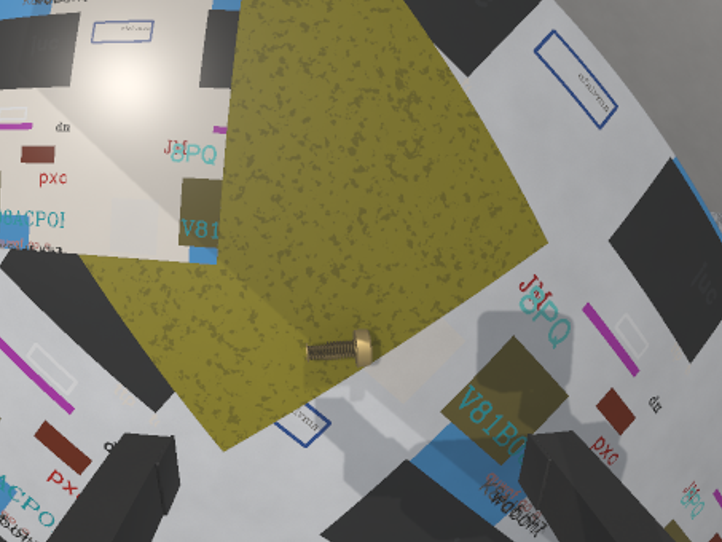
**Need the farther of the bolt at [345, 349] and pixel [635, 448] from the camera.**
Pixel [635, 448].

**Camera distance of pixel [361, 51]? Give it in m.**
About 0.236 m.

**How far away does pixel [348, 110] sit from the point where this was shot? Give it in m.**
About 0.240 m.

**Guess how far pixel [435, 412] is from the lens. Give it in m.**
About 0.273 m.

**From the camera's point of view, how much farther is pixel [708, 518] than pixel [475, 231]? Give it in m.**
About 0.074 m.

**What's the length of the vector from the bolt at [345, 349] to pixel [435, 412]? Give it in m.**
About 0.071 m.

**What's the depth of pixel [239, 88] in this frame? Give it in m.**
About 0.231 m.

